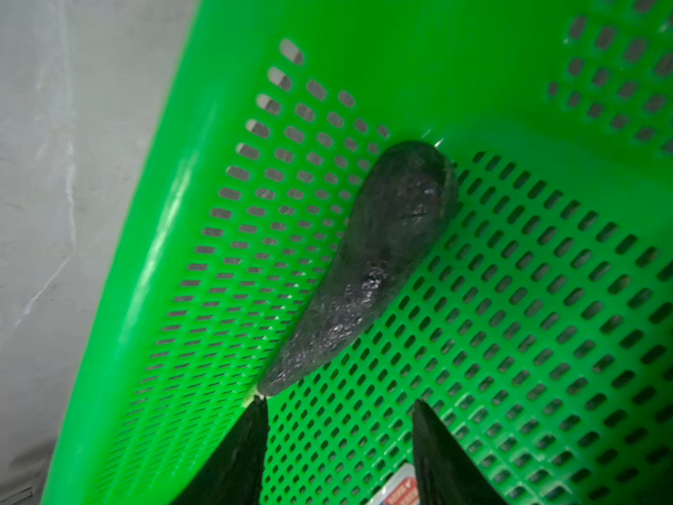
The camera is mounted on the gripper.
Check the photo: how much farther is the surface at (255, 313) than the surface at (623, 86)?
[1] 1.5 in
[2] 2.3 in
[2]
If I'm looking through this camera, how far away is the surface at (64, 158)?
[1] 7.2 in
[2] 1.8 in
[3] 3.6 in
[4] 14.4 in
[1]
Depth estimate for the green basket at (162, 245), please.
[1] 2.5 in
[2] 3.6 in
[2]
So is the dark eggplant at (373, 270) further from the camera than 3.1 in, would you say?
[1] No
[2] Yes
[2]
